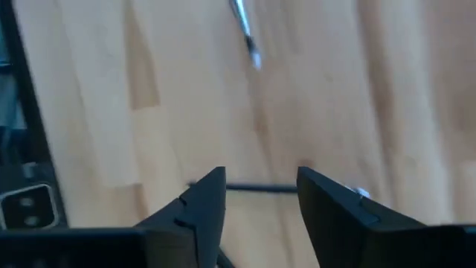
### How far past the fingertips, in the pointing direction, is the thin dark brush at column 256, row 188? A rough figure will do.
9 centimeters

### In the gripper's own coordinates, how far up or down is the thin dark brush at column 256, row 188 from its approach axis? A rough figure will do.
down: 7 centimeters

